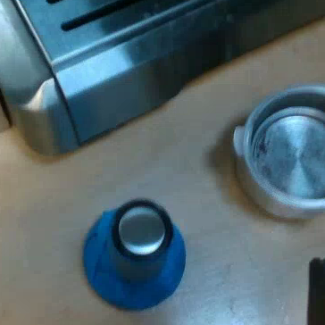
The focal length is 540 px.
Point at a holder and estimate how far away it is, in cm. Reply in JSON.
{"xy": [303, 148], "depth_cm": 27.1}
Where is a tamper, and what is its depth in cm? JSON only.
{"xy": [134, 255], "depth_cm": 20.6}
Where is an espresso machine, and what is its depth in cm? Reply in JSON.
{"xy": [125, 37], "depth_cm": 24.5}
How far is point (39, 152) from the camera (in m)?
0.268
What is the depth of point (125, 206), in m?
0.210
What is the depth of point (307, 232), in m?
0.281
